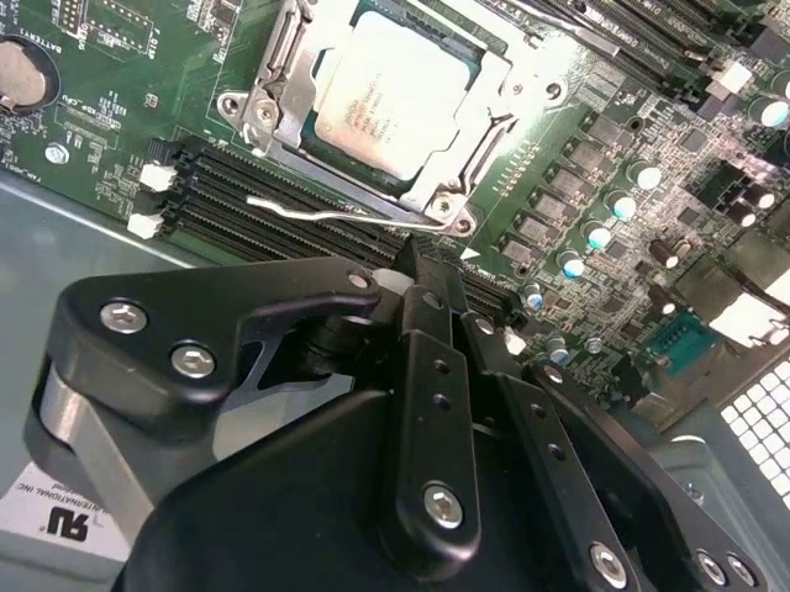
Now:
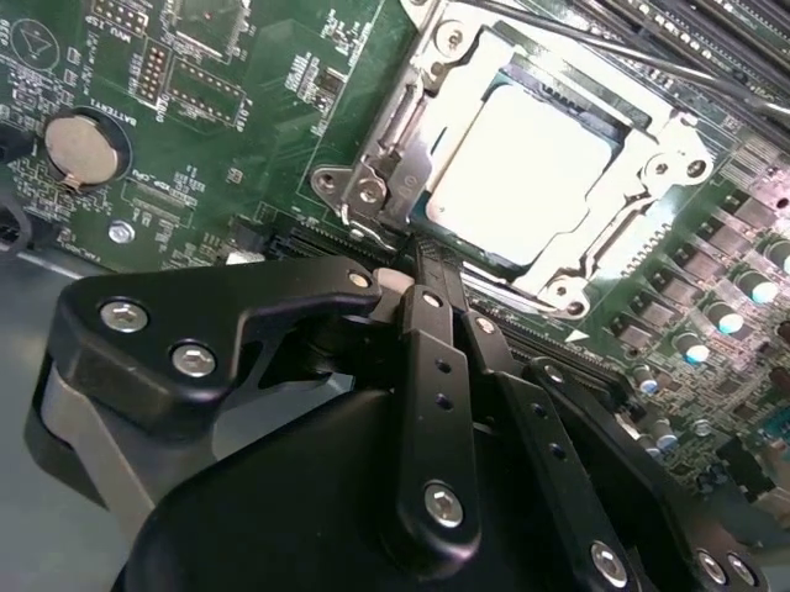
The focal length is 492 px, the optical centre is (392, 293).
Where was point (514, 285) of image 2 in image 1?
[401, 202]
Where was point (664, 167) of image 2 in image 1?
[520, 87]
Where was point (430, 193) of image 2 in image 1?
[316, 112]
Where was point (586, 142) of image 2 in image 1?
[447, 64]
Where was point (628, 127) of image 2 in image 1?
[484, 50]
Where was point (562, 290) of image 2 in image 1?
[445, 206]
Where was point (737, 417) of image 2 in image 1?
[625, 335]
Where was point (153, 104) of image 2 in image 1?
[74, 33]
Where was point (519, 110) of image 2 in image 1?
[385, 33]
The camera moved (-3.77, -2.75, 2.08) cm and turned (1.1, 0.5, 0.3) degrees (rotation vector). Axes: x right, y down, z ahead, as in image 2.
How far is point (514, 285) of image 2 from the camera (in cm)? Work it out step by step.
In image 1: (401, 202)
Lens distortion: small
Without the rotation = (401, 202) rotated by (-1.1, -0.5, -0.3) degrees = (396, 212)
Shift in x = 396 - 514 = -118 px
Pixels from centre = 396 - 392 = 4 px
Depth = (focal length * move right - pixels from centre * move ahead) / shift = (492 * (-3.77) - 4 * 2.08) / (-118) = (-1854.84 - 8.32) / (-118) = -1863.16 / (-118) = 15.8 cm
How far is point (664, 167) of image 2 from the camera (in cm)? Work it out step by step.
In image 1: (520, 87)
Lens distortion: small
Without the rotation = (520, 87) rotated by (-1.1, -0.5, -0.3) degrees = (513, 98)
Shift in x = 513 - 664 = -151 px
Pixels from centre = 513 - 392 = 121 px
Depth = (focal length * move right - pixels from centre * move ahead) / shift = (492 * (-3.77) - 121 * 2.08) / (-151) = (-1854.84 - 251.68) / (-151) = -2106.52 / (-151) = 14.0 cm
